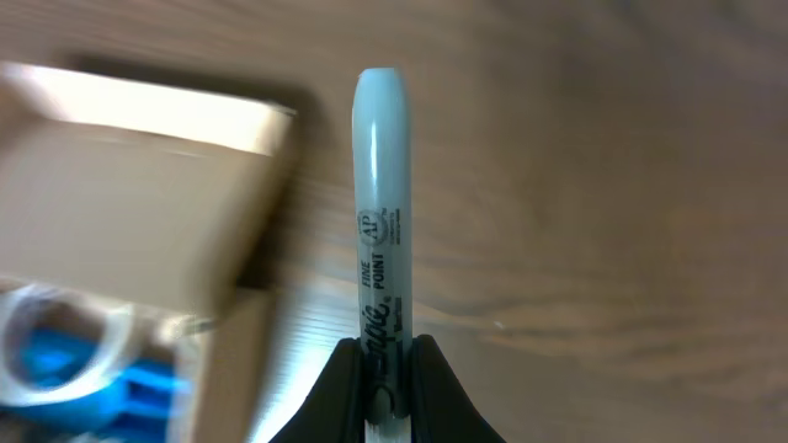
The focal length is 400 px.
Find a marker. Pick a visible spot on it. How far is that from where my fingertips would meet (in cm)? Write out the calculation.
Where the fingertips would meet: at (389, 366), depth ≈ 9.5 cm
Marker: at (382, 122), depth ≈ 7.4 cm
Forward = object depth - fingertip depth = 7.4 - 9.5 = -2.1 cm
Right of the fingertips ≈ -0.1 cm
Down from the fingertips ≈ -5.3 cm
Distance = √(forward² + right² + down²) = √((-2.1)² + (-0.1)² + (-5.3)²) = 5.7 cm
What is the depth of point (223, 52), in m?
0.304
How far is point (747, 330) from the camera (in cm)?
29.0
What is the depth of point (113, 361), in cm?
26.8
